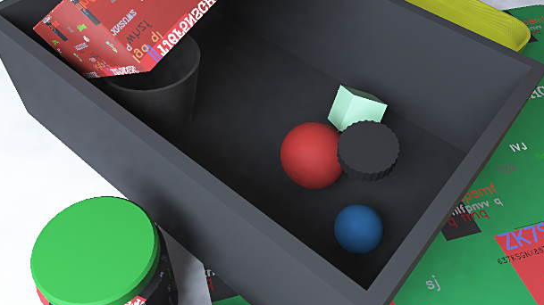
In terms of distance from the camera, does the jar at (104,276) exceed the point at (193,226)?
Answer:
Nope.
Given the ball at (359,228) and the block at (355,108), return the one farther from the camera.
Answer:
The block.
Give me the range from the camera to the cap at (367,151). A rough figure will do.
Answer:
38 centimeters.
